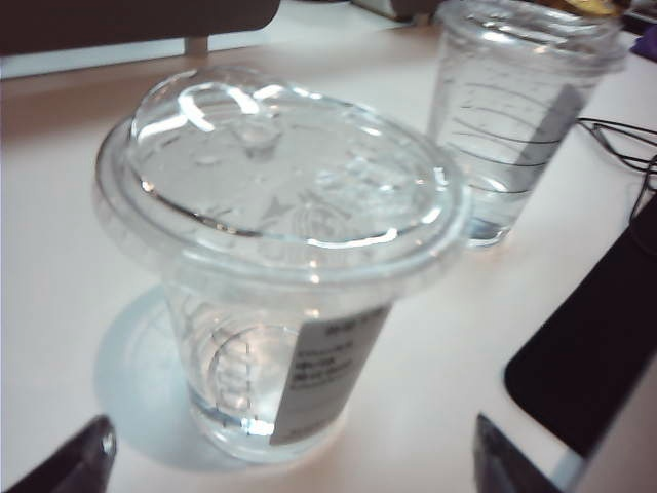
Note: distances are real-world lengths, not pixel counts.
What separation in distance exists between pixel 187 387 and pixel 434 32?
2.401 feet

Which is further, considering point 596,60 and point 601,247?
point 601,247

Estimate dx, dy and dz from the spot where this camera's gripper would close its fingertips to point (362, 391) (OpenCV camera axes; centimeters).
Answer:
(2.0, 2.4, 10.6)

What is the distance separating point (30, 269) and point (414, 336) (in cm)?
18.8

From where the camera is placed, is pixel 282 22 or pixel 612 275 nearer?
pixel 612 275

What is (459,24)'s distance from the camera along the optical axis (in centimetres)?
23.9

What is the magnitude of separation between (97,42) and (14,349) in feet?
1.054

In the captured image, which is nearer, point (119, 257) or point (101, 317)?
point (101, 317)

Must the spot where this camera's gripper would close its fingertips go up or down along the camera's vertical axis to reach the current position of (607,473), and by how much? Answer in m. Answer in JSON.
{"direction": "down", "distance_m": 0.042}

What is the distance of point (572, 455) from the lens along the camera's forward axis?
19.0cm

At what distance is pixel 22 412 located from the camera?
0.557ft

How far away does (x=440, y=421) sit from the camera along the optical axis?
197 millimetres

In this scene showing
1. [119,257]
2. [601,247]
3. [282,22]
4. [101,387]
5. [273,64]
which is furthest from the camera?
[282,22]

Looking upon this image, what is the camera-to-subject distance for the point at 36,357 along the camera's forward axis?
188 millimetres

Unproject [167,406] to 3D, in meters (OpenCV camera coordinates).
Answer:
(-0.066, 0.061, 0.181)

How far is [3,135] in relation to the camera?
312 millimetres

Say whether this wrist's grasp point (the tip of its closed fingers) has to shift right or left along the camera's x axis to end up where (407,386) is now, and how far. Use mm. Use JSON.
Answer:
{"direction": "right", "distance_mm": 40}

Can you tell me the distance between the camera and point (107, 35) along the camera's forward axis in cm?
41.1

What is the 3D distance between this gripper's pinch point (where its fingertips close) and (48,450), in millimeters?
117

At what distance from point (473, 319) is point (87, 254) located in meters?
0.203

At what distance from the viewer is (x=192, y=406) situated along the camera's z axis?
0.181 meters

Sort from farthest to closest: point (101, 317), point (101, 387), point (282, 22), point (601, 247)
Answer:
point (282, 22) → point (601, 247) → point (101, 317) → point (101, 387)

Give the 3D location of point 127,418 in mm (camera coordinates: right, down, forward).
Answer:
(-78, 64, 175)

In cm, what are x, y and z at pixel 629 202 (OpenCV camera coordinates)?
(24.3, -3.7, 38.9)

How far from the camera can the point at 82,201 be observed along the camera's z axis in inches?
10.67

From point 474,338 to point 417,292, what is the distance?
3.9cm

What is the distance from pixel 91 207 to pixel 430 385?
0.684 feet
